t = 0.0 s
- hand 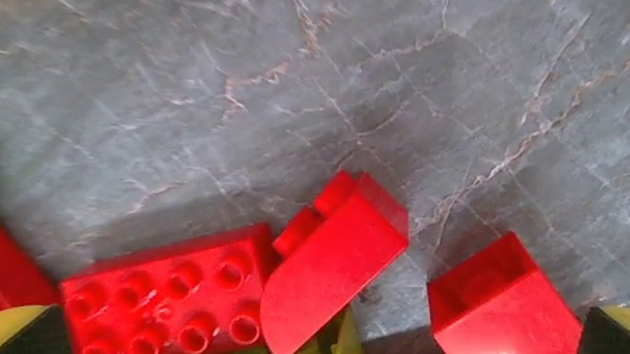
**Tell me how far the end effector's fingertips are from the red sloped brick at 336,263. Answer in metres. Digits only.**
0.048

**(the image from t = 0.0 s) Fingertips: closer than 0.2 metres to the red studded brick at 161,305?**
yes

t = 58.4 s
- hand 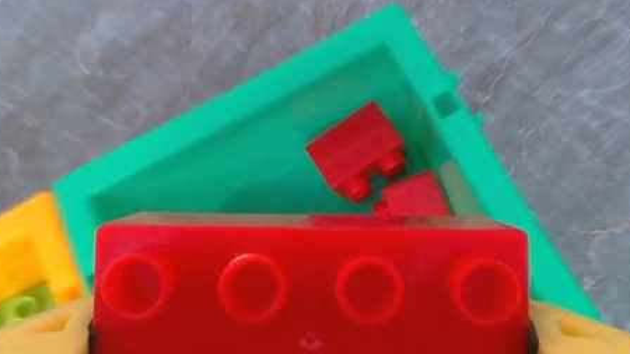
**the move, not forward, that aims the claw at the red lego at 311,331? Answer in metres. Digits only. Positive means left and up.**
0.002, 0.018

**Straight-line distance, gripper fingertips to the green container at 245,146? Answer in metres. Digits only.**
0.093

